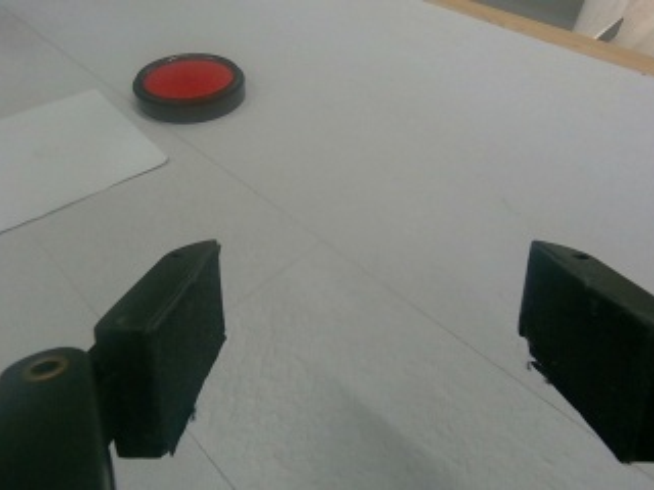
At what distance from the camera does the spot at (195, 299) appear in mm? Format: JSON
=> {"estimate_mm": 83}
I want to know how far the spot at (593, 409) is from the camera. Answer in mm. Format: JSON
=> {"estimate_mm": 78}
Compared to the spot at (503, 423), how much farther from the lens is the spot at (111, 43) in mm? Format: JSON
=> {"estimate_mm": 197}
